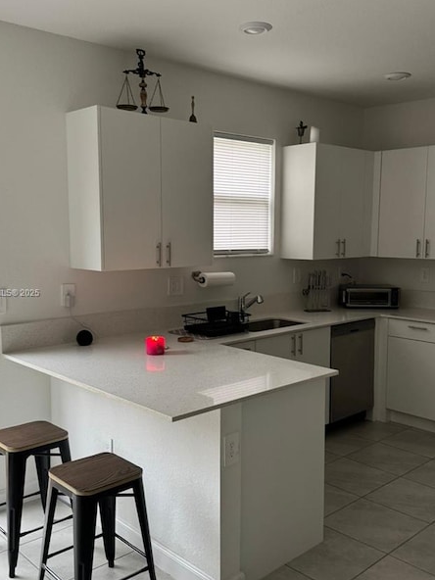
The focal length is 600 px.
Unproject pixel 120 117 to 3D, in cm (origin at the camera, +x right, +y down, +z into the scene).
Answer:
(-53, -95, 331)

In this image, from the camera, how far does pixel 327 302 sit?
16.6 feet

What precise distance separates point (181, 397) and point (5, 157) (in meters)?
1.74

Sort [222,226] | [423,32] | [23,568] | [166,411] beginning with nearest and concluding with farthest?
[166,411] < [23,568] < [423,32] < [222,226]

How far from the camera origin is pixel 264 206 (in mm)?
4734

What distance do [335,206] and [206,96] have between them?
4.49ft

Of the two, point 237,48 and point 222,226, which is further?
point 222,226

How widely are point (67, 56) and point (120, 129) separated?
0.56m

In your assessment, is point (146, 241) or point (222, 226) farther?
point (222, 226)

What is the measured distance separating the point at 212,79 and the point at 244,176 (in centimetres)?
75

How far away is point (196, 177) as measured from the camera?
372 centimetres

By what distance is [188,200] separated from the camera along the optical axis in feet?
12.1

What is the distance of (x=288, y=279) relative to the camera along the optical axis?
16.1ft

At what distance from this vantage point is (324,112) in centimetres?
509

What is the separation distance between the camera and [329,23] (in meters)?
3.12

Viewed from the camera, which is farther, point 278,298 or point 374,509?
point 278,298

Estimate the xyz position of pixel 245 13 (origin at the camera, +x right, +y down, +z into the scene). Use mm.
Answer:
(139, -1376, 2977)

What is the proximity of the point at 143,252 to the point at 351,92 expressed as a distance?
2412mm

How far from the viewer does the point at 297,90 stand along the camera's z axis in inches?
187

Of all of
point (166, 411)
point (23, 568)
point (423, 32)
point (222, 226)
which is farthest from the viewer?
point (222, 226)

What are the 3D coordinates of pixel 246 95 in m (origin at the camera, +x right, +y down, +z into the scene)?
(0.21, -1.44, 4.43)

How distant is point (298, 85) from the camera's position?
4568mm

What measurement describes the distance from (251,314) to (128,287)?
1.15 meters
